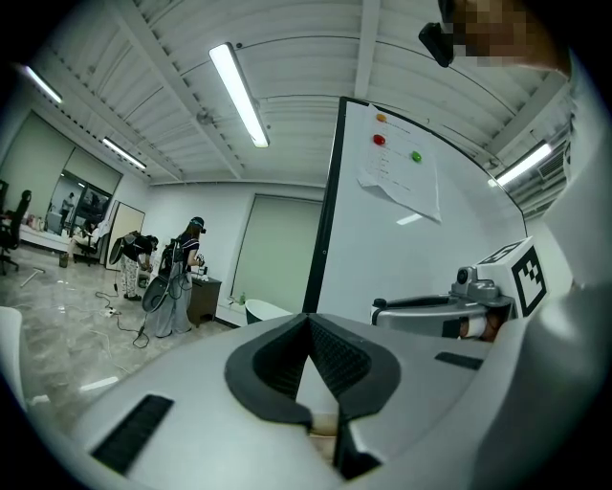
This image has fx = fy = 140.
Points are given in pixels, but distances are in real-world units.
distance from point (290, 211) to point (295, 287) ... 141 centimeters
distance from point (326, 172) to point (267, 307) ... 242 centimeters
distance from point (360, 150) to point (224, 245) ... 295 centimeters
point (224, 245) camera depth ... 263 centimeters
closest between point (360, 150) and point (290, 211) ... point (360, 150)
